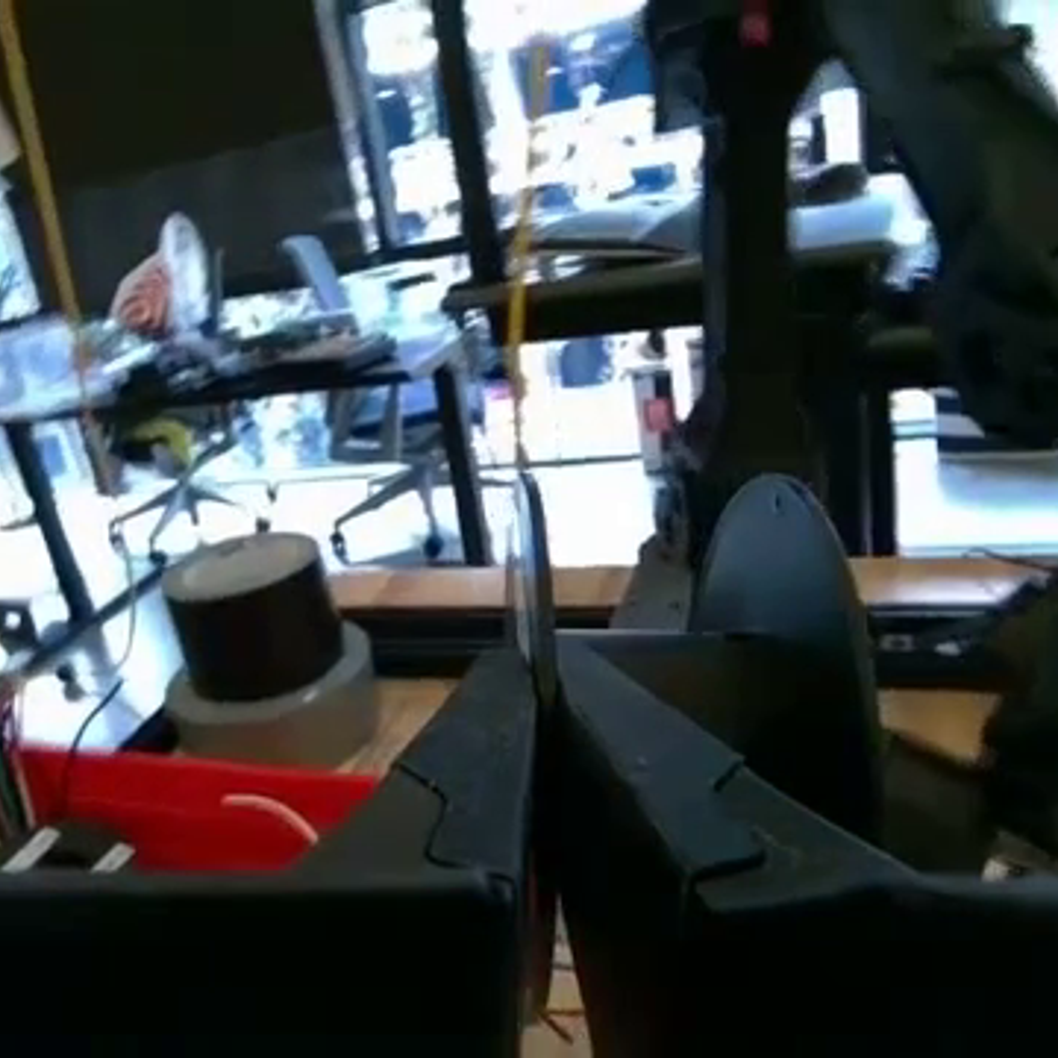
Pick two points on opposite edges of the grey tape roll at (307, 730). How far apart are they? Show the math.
Physical span ≈ 12.4 cm
Edges: (181, 742), (373, 685)
Span in pixels = √((373 - 181)² + (742 - 685)²) = 200 px
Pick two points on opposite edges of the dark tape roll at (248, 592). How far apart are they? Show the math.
Physical span ≈ 9.6 cm
Edges: (179, 639), (329, 597)
Span in pixels = √((329 - 179)² + (639 - 597)²) = 156 px
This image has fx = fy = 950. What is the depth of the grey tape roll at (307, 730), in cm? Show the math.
Distance = focal length · physical span / span in pixels = 950 · 12.4 / 200 = 58.9 cm
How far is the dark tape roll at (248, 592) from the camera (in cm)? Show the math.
Distance = focal length · physical span / span in pixels = 950 · 9.6 / 156 = 58.5 cm
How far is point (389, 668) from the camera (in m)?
0.686
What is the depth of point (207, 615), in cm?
57.1
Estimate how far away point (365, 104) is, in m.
3.222
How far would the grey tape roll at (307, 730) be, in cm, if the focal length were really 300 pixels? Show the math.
Distance = focal length · physical span / span in pixels = 300 · 12.4 / 200 = 18.6 cm
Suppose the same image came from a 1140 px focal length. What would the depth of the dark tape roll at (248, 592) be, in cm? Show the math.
Distance = focal length · physical span / span in pixels = 1140 · 9.6 / 156 = 70.2 cm
